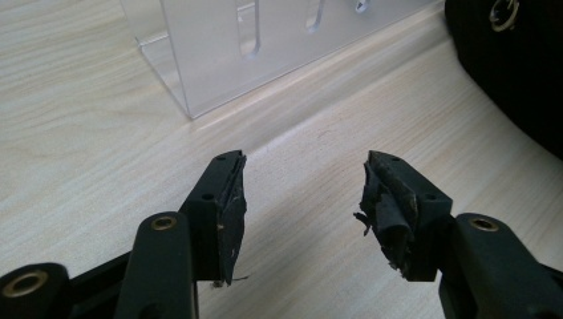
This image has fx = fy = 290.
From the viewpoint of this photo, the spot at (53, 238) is 4.7 inches away.
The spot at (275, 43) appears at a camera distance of 5.8 inches.
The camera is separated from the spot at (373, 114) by 6.8 inches.
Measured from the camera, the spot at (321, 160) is 6.0 inches away.
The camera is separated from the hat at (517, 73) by 7.0 inches.
